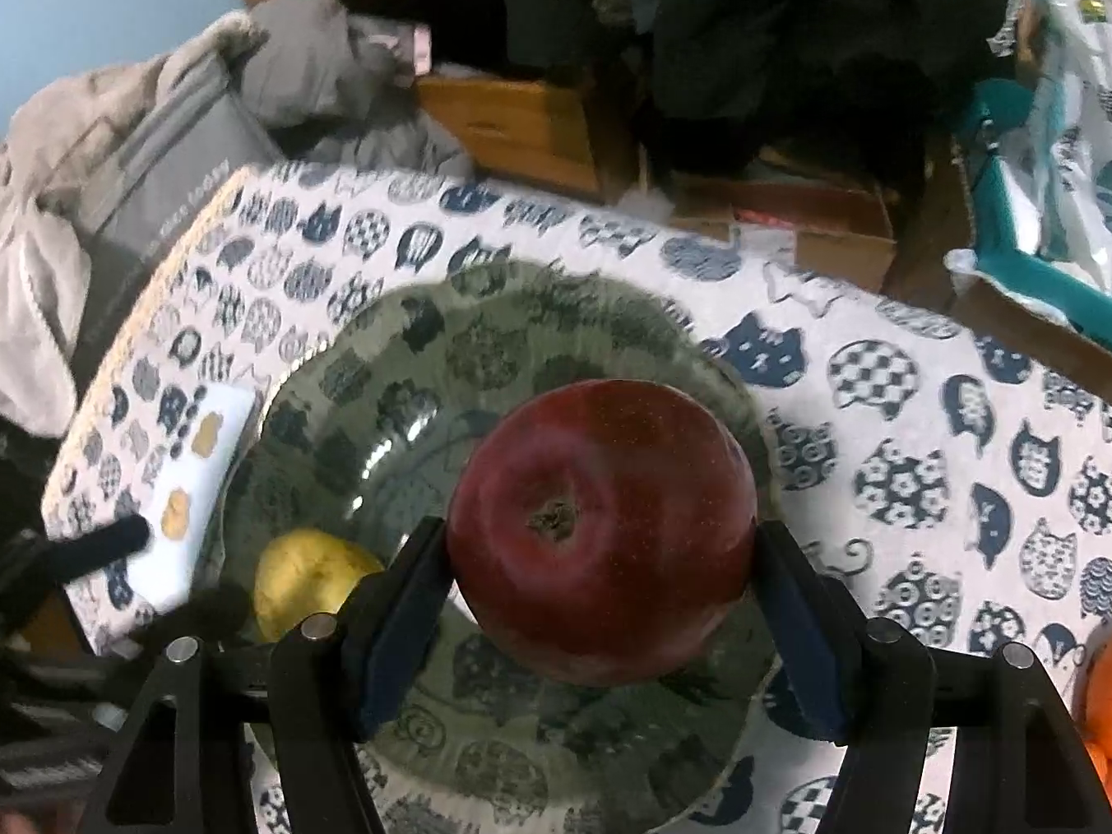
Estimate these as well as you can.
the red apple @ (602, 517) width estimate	2.5 inches
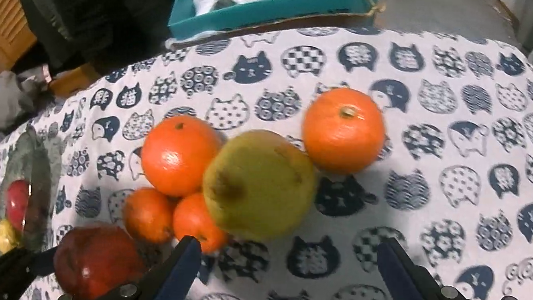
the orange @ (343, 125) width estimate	2.2 inches
